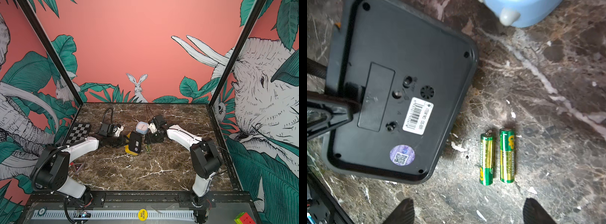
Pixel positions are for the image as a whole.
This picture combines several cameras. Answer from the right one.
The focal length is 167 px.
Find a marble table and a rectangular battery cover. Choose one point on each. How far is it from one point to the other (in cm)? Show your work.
Marble table: pixel (592, 112), depth ≈ 13.4 cm
Rectangular battery cover: pixel (376, 96), depth ≈ 14.1 cm
Difference across the image ≈ 17.7 cm
Depth difference = 14.1 - 13.4 = 0.7 cm
Total distance = sqrt(difference across the image^2 + depth difference^2) = sqrt(17.7^2 + 0.7^2) = 17.7 cm
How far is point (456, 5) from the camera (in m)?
0.174
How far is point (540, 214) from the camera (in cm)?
7.9
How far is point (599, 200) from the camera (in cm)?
13.8
